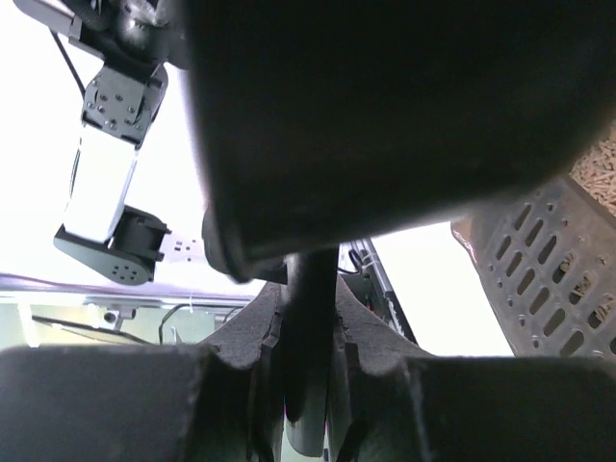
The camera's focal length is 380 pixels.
Q: Is the distance from the camera to point (372, 288) greater than the distance to point (49, 129)? Reply YES or NO.
A: NO
Q: Is the distance from the camera to point (109, 368) greater than the distance to point (551, 216)? Reply YES or NO.
A: NO
Q: Is the distance from the camera to point (54, 169) greater than the distance to point (295, 423)? Reply YES or NO.
A: YES
Q: Camera-to-point (243, 412) range?
A: 62 mm
Q: Quick check: how far is point (243, 412) from point (54, 169)?
A: 884 mm
Q: How distant is point (295, 423) from point (372, 288)?
A: 502 mm
